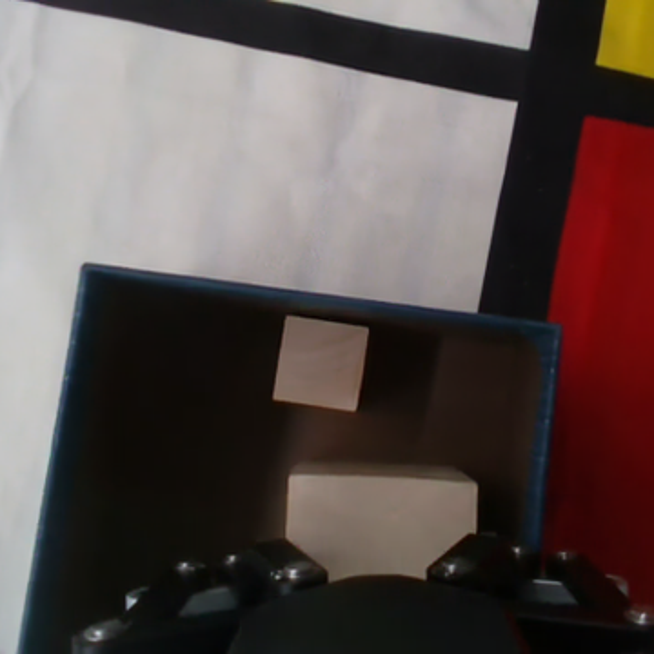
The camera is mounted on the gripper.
- Jaw opening for the tiny tan block at (324, 346)?
(1) 14 millimeters
(2) 61 millimeters
(3) 130 millimeters
(4) 29 millimeters
- 4
- The tiny tan block at (324, 346) — depth?
(1) 89 millimeters
(2) 50 millimeters
(3) 160 millimeters
(4) 285 millimeters
- 4
